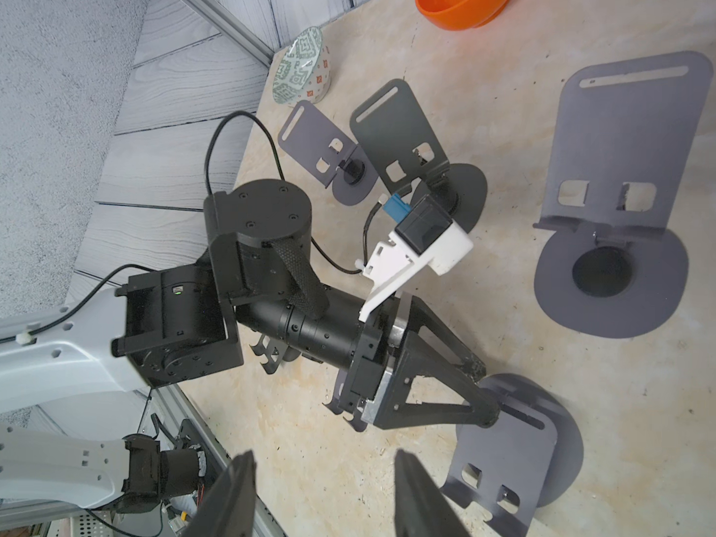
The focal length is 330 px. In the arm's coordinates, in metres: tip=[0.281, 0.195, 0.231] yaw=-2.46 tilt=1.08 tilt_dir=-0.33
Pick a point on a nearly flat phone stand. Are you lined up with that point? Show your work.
Nearly flat phone stand: pixel (519, 450)
Going straight down, the gripper lands at: (533, 435)
Offset right in the image ≈ -0.010 m
Offset up in the image ≈ -0.010 m
Image right, in the arm's axes = (cos(yaw), sin(yaw)) = (cos(-2.46), sin(-2.46)) = (-0.777, -0.630)
Image up, in the arm's axes = (-sin(yaw), cos(yaw)) = (0.630, -0.777)
Move = offset right · image right + offset up · image up = -0.010 · (-0.777, -0.630) + (-0.010) · (0.630, -0.777) = (0.001, 0.014) m
New position = tip + move = (0.281, 0.195) + (0.001, 0.014) = (0.282, 0.209) m
Length of the move = √(0.001² + 0.014²) = 0.014 m
Lined up (within 0.02 m)? 0.014 < 0.02, so yes
